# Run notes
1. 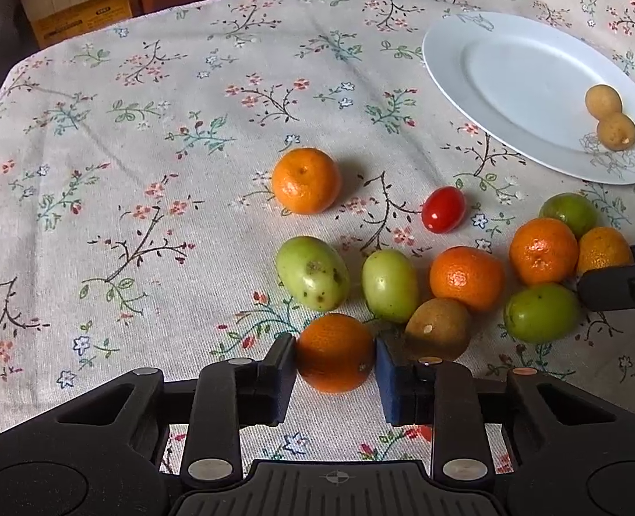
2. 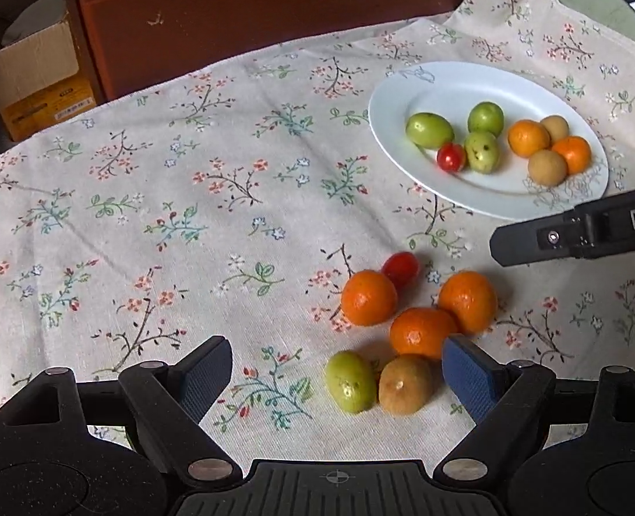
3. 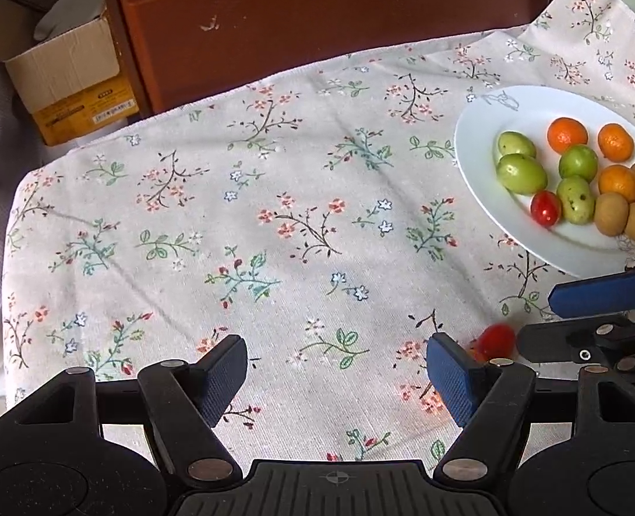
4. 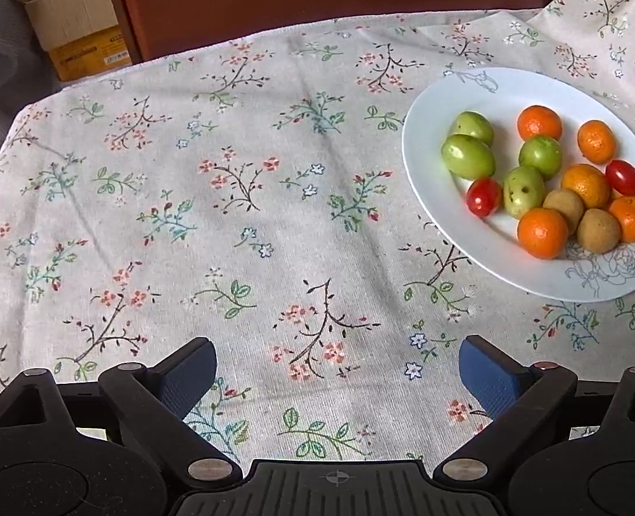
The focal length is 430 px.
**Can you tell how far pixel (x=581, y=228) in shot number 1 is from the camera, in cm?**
18.9 centimeters

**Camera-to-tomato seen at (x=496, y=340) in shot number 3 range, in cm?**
20.6 centimeters

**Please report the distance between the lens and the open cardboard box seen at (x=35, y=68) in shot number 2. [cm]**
39.4 centimeters

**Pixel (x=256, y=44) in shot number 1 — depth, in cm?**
29.5 centimeters

